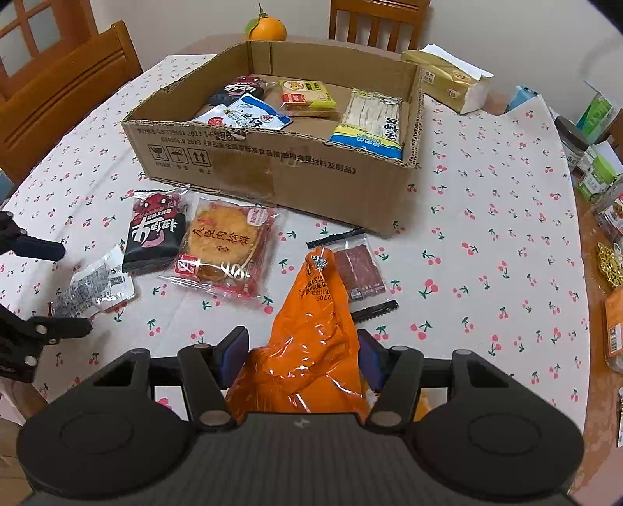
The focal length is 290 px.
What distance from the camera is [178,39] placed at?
112.1 centimetres

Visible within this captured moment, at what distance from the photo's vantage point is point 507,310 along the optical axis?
0.658 feet

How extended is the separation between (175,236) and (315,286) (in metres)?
0.129

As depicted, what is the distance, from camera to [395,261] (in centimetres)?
22.3

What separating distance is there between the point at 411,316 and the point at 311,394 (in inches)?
4.37

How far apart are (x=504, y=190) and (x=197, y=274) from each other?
335 millimetres

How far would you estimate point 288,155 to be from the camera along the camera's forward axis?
0.188 m

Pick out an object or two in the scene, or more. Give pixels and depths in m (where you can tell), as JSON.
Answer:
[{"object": "cardboard box", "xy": [272, 175], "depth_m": 0.210}, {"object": "tissue pack", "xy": [447, 79], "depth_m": 0.320}, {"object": "orange fruit", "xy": [267, 28], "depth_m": 0.399}, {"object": "dried-meat packet", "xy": [358, 272], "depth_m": 0.212}, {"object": "clear printed snack packet", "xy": [93, 288]}, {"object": "orange snack bag", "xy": [307, 350], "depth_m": 0.128}]

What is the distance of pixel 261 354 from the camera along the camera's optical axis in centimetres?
13.4

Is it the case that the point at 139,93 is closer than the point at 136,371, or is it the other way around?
the point at 136,371

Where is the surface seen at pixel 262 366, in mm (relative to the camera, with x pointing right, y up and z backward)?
(-18, -46, -130)

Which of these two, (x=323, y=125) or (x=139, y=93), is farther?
(x=139, y=93)

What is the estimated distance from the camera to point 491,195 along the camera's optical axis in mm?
265

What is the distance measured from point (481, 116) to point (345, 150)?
0.370m

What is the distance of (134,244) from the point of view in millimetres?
206

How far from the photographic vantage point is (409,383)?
2.79 inches

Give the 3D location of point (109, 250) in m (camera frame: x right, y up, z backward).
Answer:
(-0.177, 0.016, -0.225)

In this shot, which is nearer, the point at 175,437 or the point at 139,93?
the point at 175,437
